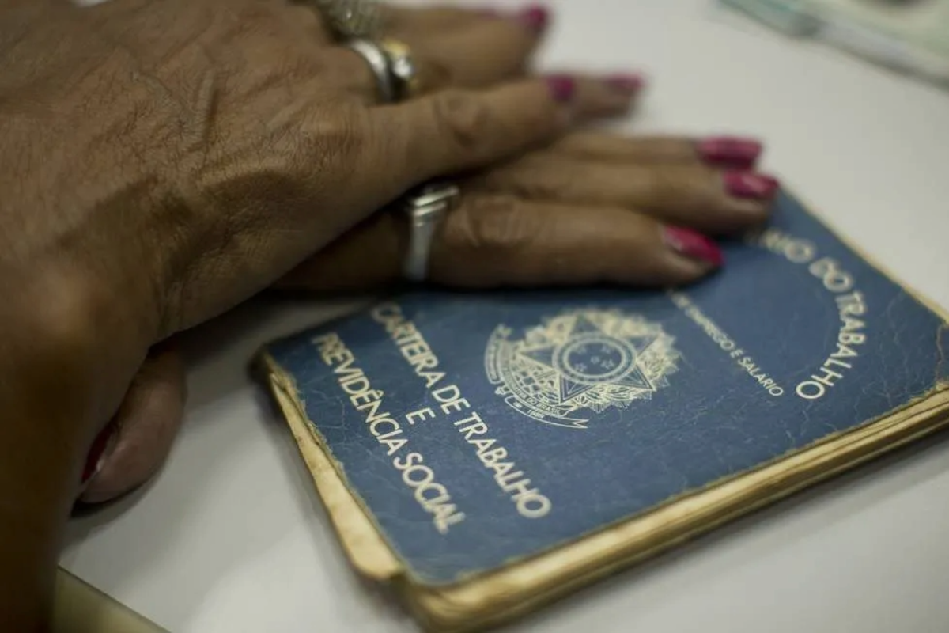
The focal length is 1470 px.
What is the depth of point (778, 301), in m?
0.288
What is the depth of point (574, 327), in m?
0.286
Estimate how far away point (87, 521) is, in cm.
25.9
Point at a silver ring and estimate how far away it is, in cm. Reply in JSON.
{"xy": [425, 225], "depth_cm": 29.4}
